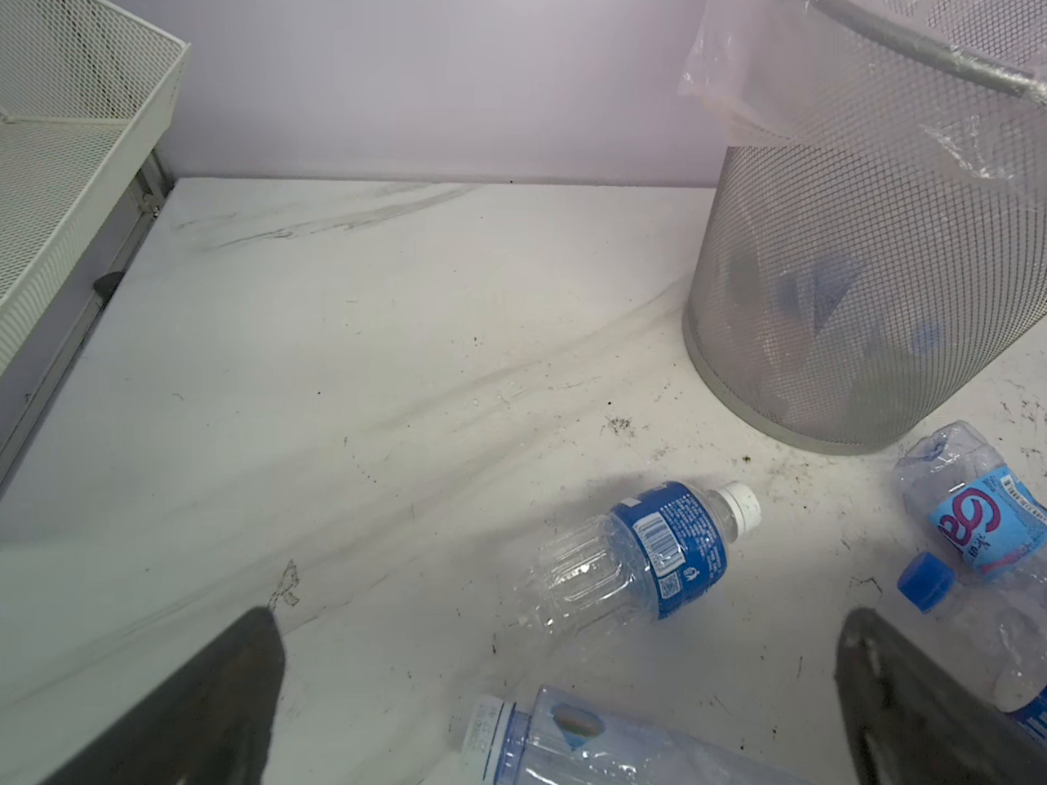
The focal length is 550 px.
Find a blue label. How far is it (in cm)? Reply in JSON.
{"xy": [669, 525], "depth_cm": 31.5}
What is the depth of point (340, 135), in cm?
60.1
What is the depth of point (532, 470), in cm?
39.9
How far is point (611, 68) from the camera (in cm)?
58.7
